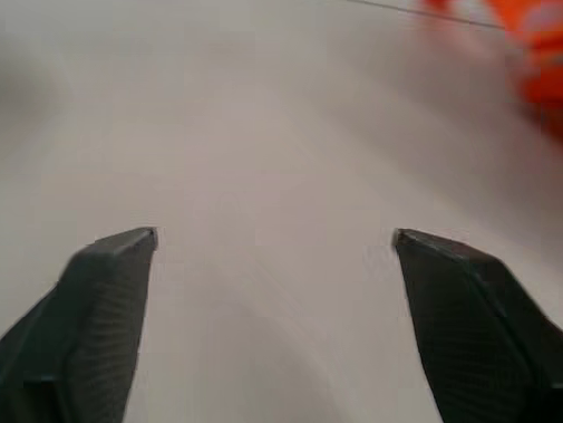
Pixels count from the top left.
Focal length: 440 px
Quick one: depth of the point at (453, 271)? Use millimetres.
76 millimetres

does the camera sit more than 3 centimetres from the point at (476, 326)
yes

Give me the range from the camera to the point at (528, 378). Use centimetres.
5.8 centimetres

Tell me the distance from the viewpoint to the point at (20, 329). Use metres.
0.058 metres

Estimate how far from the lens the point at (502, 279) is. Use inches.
2.8 inches

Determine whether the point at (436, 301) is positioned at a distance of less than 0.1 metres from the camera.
yes

